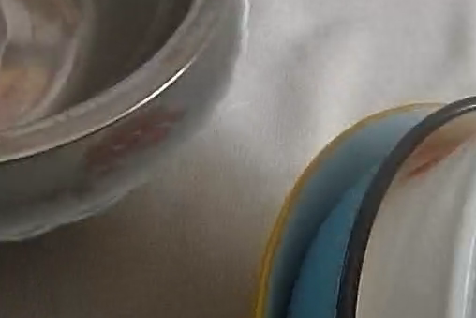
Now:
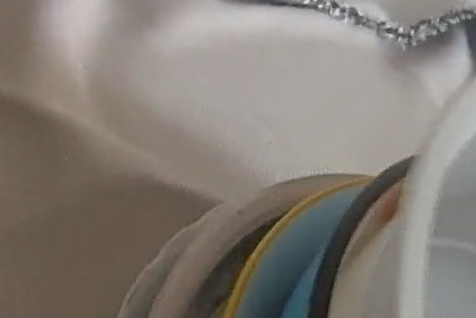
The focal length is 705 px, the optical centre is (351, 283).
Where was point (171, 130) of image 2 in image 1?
out of view
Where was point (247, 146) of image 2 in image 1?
out of view
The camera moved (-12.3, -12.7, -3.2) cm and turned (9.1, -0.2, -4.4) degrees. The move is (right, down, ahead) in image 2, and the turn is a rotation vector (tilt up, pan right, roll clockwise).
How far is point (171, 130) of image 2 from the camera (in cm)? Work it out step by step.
Match in image 1: out of view, so can't triangulate
Depth ≈ 26.2 cm
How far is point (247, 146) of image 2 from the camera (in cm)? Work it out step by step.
Match in image 1: out of view, so can't triangulate
Depth ≈ 28.0 cm
